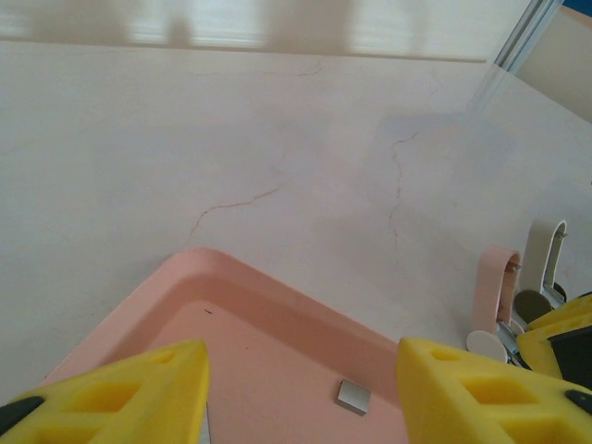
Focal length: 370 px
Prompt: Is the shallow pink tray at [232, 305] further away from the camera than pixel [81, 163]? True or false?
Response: false

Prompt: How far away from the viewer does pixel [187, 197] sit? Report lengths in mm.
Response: 283 millimetres

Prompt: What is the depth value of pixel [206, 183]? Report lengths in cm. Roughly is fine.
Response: 30 centimetres

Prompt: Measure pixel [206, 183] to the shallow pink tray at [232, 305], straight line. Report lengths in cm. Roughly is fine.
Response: 12 centimetres

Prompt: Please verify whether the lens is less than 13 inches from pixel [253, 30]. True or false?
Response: false

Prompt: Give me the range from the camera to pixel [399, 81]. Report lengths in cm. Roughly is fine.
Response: 56 centimetres

